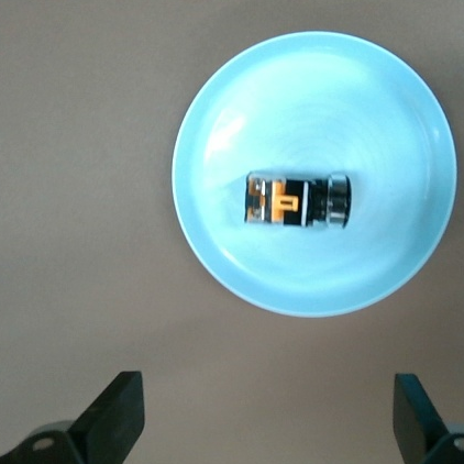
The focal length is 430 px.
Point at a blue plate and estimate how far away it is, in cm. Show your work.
Position in the image: (307, 103)
Opposite edges: (314, 32), (314, 316)
Size in the image = 316 − 32 = 284 px
Real size ≈ 18.7 cm
Distance = focal length × real size / size in the image = 430 × 18.7 / 284 = 28.3 cm
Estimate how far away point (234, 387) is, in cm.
33.6
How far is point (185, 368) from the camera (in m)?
0.332
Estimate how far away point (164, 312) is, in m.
0.320
